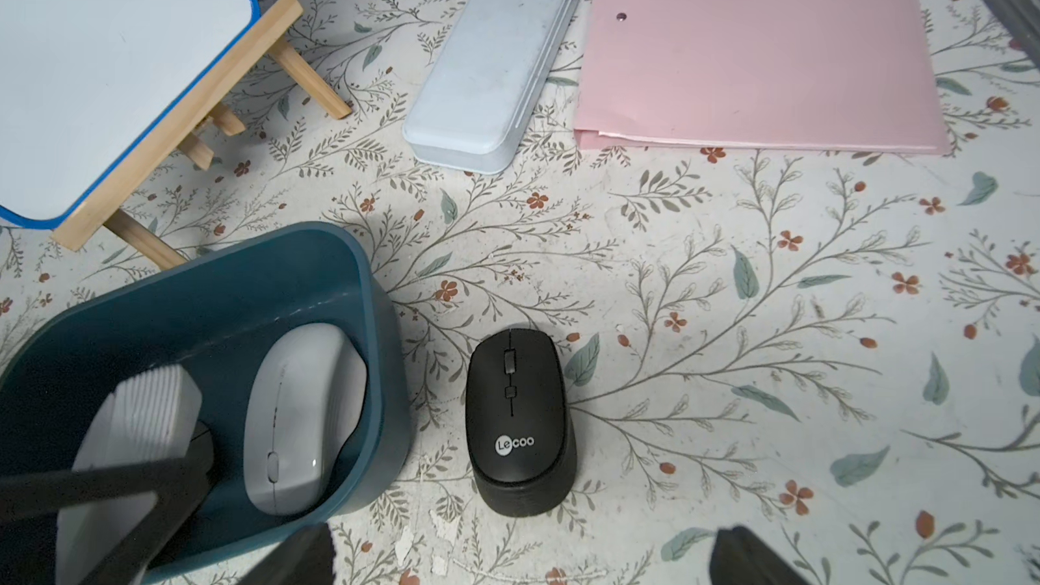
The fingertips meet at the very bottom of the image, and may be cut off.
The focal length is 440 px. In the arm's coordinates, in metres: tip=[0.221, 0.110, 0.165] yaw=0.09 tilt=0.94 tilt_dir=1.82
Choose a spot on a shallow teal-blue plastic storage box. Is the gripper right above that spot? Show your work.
Shallow teal-blue plastic storage box: at (205, 314)
Spot straight below the gripper: (587, 538)
Offset right in the image ~ -0.256 m
Offset up in the image ~ 0.126 m
Image right, in the arm's axes = (cos(yaw), sin(yaw)) = (cos(0.09), sin(0.09)) = (0.996, 0.090)
Image up, in the arm's axes = (-sin(yaw), cos(yaw)) = (-0.090, 0.996)
Move = offset right * image right + offset up * image up = -0.256 * (0.996, 0.090) + 0.126 * (-0.090, 0.996) = (-0.266, 0.102) m
Goal = tip + move = (0.221, 0.110) + (-0.266, 0.102) = (-0.045, 0.212) m
Distance to move = sqrt((-0.266)**2 + 0.102**2) = 0.285 m
Lined up (within 0.02 m)? 0.285 >= 0.02, so no
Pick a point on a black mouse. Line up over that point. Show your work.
Black mouse: at (521, 435)
Spot straight below the gripper: (587, 538)
Offset right in the image ~ -0.030 m
Offset up in the image ~ 0.045 m
Image right, in the arm's axes = (cos(yaw), sin(yaw)) = (cos(0.09), sin(0.09)) = (0.996, 0.090)
Image up, in the arm's axes = (-sin(yaw), cos(yaw)) = (-0.090, 0.996)
Move = offset right * image right + offset up * image up = -0.030 * (0.996, 0.090) + 0.045 * (-0.090, 0.996) = (-0.034, 0.042) m
Goal = tip + move = (0.221, 0.110) + (-0.034, 0.042) = (0.187, 0.152) m
Distance to move = sqrt((-0.034)**2 + 0.042**2) = 0.054 m
Already lined up (within 0.02 m)? 0.054 >= 0.02, so no
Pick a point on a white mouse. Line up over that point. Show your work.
White mouse: at (305, 406)
Spot straight below the gripper: (587, 538)
Offset right in the image ~ -0.160 m
Offset up in the image ~ 0.063 m
Image right, in the arm's axes = (cos(yaw), sin(yaw)) = (cos(0.09), sin(0.09)) = (0.996, 0.090)
Image up, in the arm's axes = (-sin(yaw), cos(yaw)) = (-0.090, 0.996)
Move = offset right * image right + offset up * image up = -0.160 * (0.996, 0.090) + 0.063 * (-0.090, 0.996) = (-0.165, 0.048) m
Goal = tip + move = (0.221, 0.110) + (-0.165, 0.048) = (0.056, 0.158) m
Distance to move = sqrt((-0.165)**2 + 0.048**2) = 0.172 m
Already lined up (within 0.02 m)? 0.172 >= 0.02, so no
